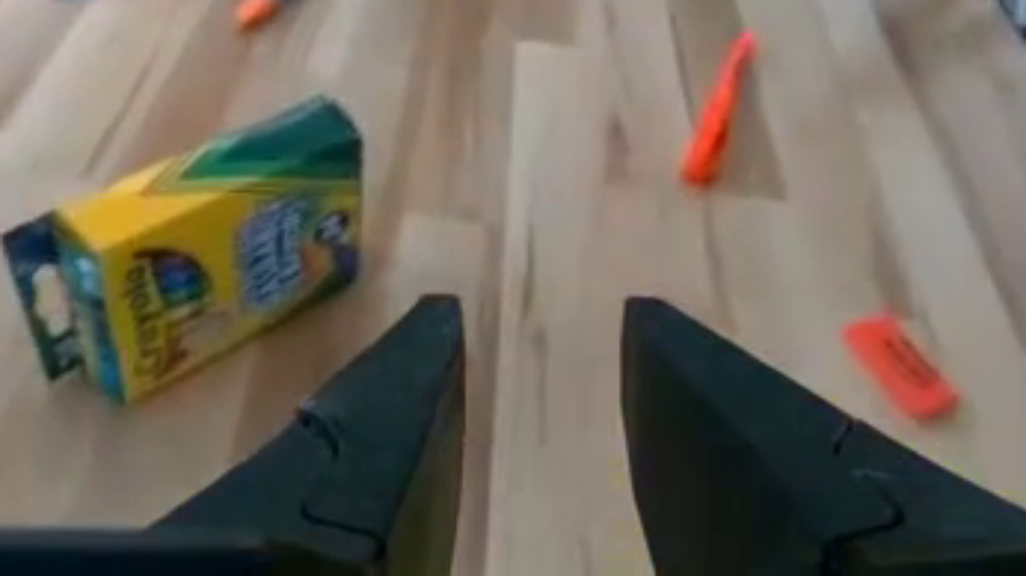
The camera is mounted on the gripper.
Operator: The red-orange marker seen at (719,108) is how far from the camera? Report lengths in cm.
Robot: It's 48.9 cm away.
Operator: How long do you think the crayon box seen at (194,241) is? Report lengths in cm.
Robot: That's around 12.1 cm.
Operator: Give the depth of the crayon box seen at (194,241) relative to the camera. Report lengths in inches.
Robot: About 12.0 in.
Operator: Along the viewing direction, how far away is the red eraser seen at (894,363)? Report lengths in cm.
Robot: Around 38.3 cm.
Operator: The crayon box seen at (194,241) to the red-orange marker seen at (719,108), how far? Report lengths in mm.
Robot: Around 287 mm.
